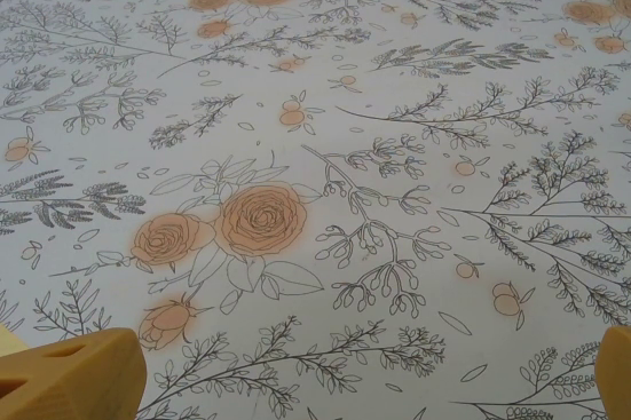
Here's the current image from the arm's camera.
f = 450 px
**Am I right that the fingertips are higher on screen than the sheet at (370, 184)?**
no

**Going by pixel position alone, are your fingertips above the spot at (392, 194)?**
no

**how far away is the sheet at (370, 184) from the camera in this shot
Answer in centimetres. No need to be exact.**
approx. 21 centimetres

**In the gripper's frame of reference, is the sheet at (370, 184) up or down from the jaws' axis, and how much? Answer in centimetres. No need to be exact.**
2 centimetres down

